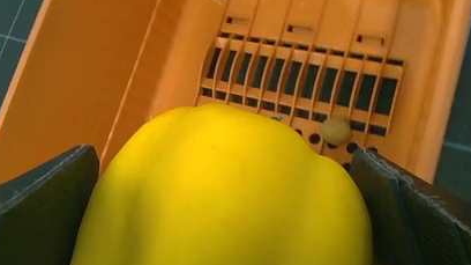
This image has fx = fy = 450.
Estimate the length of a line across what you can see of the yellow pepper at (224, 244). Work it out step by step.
True size ≈ 7.3 cm
Opposite edges: (76, 244), (369, 244)
Size in the image = 369 - 76 = 293 px
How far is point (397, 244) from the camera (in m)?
0.11
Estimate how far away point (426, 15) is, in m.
0.36
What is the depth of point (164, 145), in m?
0.11
